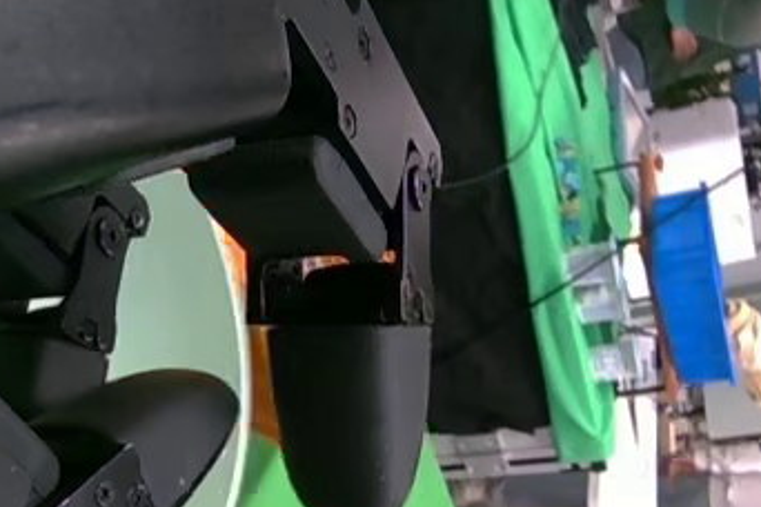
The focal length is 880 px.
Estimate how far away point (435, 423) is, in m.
1.253
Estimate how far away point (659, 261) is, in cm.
118.4
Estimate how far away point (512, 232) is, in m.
1.083
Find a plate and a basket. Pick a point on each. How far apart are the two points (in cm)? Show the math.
Plate: at (179, 312), depth ≈ 37.5 cm
Basket: at (684, 239), depth ≈ 116.9 cm
Offset across the image ≈ 57.3 cm
Depth offset = 116.9 - 37.5 = 79.4 cm
Straight-line distance = √(offset across the image² + depth offset²) = √(57.3² + 79.4²) = 97.9 cm
